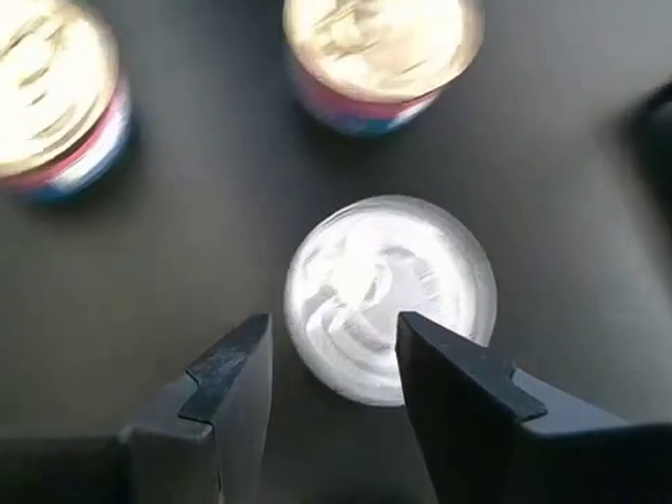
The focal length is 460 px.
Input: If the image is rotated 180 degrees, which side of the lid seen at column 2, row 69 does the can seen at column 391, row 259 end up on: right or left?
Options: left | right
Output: left
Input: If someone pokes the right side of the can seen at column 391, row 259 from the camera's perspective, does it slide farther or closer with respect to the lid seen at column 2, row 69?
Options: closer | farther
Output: closer
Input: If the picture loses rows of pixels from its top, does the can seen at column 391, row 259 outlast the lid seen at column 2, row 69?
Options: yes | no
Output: yes
